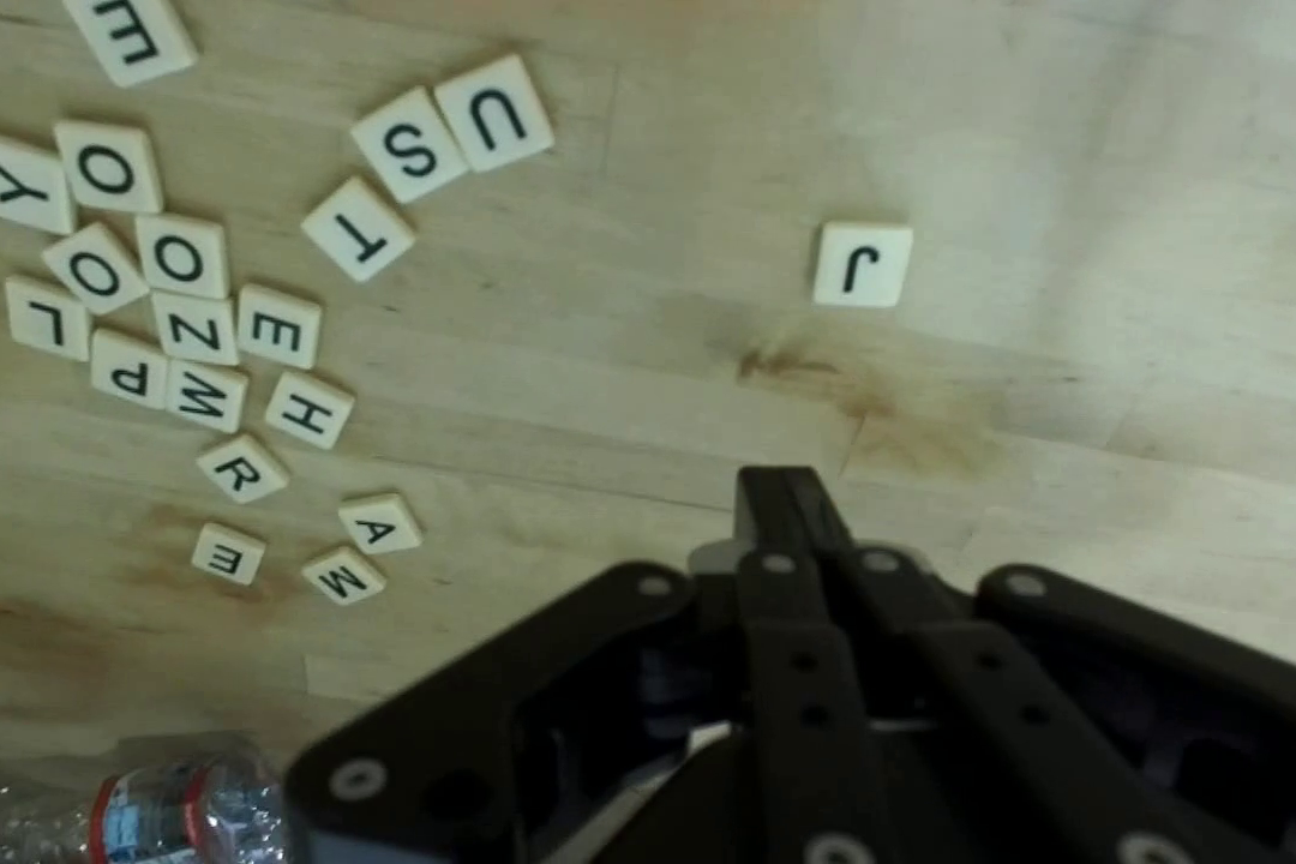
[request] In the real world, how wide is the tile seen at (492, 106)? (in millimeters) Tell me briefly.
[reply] I'd say 19 millimeters.
